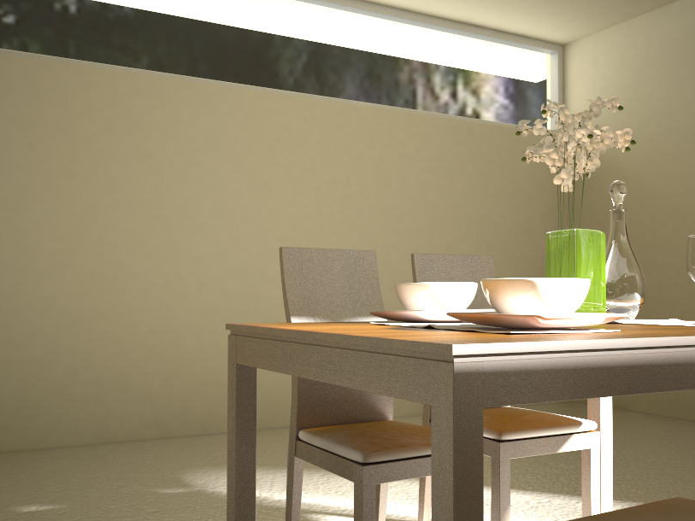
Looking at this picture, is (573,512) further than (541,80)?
No

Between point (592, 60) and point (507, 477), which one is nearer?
point (507, 477)

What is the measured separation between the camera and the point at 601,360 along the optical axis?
1.33 m

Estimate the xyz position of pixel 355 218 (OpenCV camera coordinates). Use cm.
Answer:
(5, -29, 528)

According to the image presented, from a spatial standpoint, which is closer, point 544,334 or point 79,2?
point 544,334

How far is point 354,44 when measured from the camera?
5465 mm

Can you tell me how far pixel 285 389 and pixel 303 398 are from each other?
9.09ft

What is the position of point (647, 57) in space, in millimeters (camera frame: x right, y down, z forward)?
(2242, -1517, 5702)

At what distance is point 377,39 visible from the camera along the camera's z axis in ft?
18.3

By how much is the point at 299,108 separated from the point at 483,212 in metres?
1.68

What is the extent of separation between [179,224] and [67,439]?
4.64 ft

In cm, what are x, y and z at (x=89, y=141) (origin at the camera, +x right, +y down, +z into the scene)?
(-150, -69, 442)

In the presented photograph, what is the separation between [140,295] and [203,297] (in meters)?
0.39

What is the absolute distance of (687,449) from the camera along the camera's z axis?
4.30 meters

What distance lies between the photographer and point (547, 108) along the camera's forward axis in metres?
2.01

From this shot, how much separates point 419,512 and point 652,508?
133cm

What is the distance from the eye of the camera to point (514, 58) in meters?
6.21

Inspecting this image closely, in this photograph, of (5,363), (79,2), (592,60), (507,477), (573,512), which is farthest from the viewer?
(592,60)

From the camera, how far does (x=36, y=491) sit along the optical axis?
3.32 metres

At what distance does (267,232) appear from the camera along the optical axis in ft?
16.2

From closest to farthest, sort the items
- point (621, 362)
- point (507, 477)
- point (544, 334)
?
1. point (621, 362)
2. point (544, 334)
3. point (507, 477)

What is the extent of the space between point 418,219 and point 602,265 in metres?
3.55

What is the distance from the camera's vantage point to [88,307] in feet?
14.4
